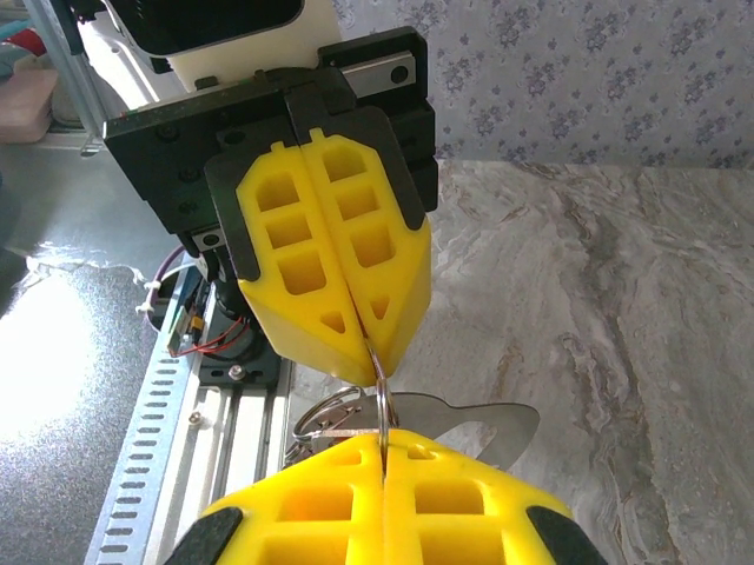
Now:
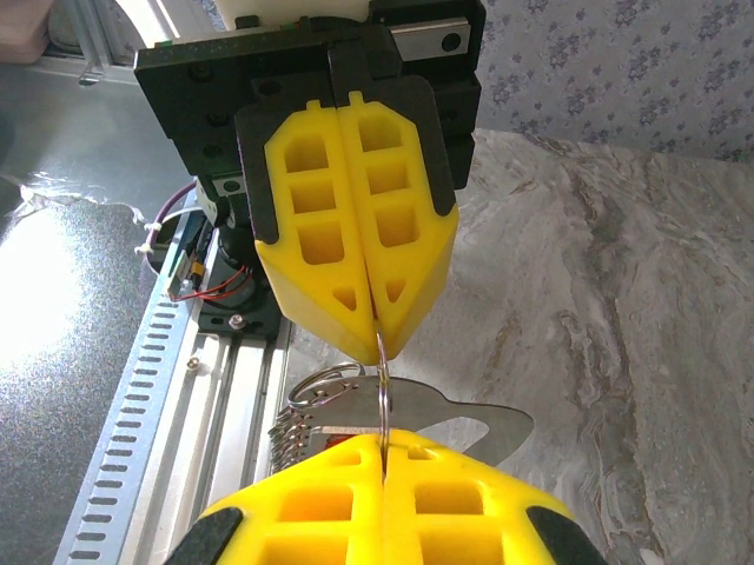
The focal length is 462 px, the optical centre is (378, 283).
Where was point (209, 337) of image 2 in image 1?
[210, 390]
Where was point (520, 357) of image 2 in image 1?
[523, 385]
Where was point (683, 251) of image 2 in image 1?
[683, 262]
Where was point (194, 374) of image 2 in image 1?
[197, 429]
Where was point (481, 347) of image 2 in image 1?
[483, 378]
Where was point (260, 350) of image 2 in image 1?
[261, 399]
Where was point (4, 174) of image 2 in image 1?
[11, 247]
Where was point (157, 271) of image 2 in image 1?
[157, 328]
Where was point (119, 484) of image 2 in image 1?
[125, 548]
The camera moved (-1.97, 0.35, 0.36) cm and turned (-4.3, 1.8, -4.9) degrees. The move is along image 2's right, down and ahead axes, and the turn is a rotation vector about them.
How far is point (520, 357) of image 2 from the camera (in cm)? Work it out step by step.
In image 1: (523, 385)
Lens distortion: small
With the camera's turn undone = (523, 385) rotated by (4.3, -1.8, 4.9) degrees = (498, 360)
Disparity in x = 498 - 520 = -22 px
Pixels from centre = 498 - 378 = 120 px
Depth = (focal length * move right - pixels from centre * move ahead) / disparity = (462 * (-1.97) - 120 * 0.36) / (-22) = (-910.14 - 43.2) / (-22) = -953.34 / (-22) = 43.3 cm
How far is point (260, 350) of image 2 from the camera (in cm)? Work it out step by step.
In image 1: (261, 399)
Lens distortion: small
With the camera's turn undone = (261, 399) rotated by (4.3, -1.8, 4.9) degrees = (239, 353)
Disparity in x = 239 - 260 = -21 px
Pixels from centre = 239 - 378 = -139 px
Depth = (focal length * move right - pixels from centre * move ahead) / disparity = (462 * (-1.97) - (-139) * 0.36) / (-21) = (-910.14 - (-50.04)) / (-21) = -860.1 / (-21) = 41.0 cm
